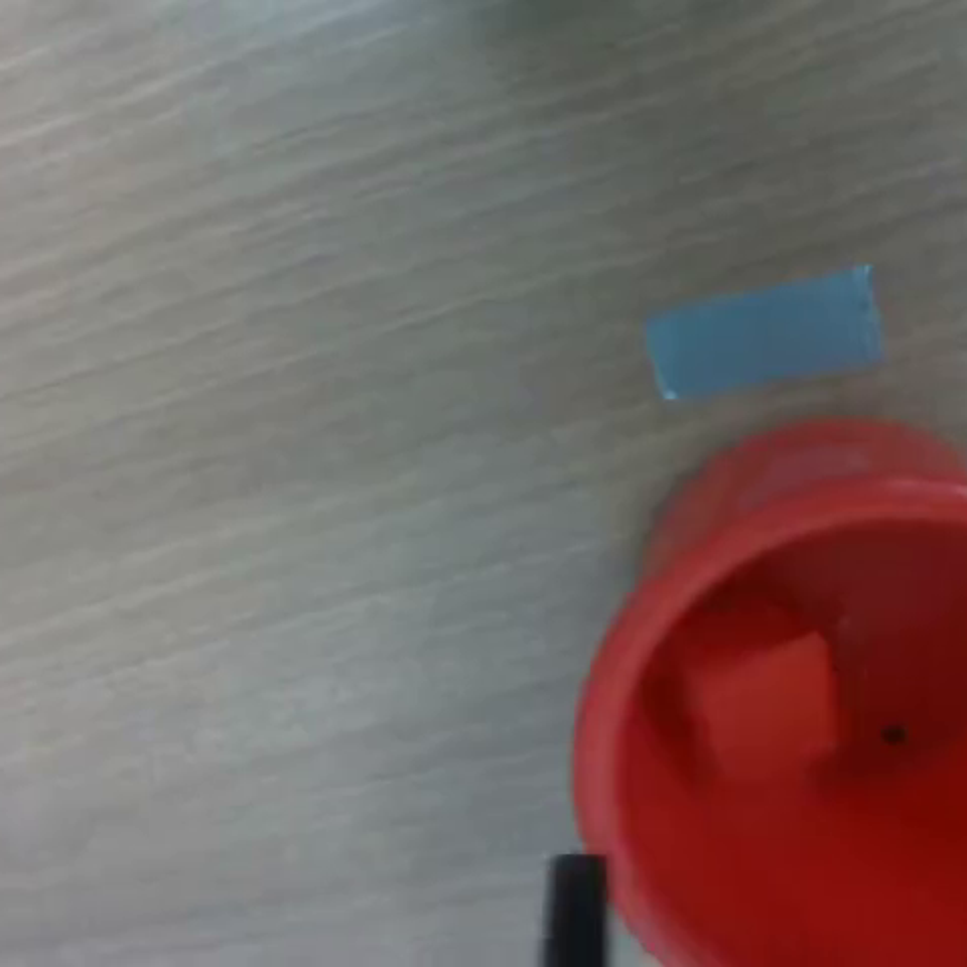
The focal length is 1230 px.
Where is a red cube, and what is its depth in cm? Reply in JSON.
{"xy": [764, 704], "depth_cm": 22.5}
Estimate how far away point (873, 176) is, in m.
0.23
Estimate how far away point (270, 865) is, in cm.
27.8
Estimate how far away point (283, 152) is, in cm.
23.0
